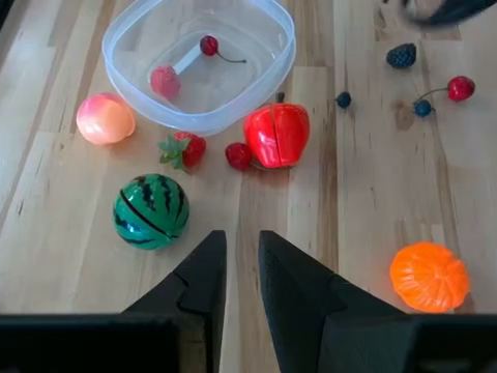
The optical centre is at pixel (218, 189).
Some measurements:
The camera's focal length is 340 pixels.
What would the camera-frame (x forward, y left, z up) coordinates of the red pepper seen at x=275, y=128 be, in cm, if you shifted the origin to the gripper's fingertips? -> [17.2, -3.8, 7.0]
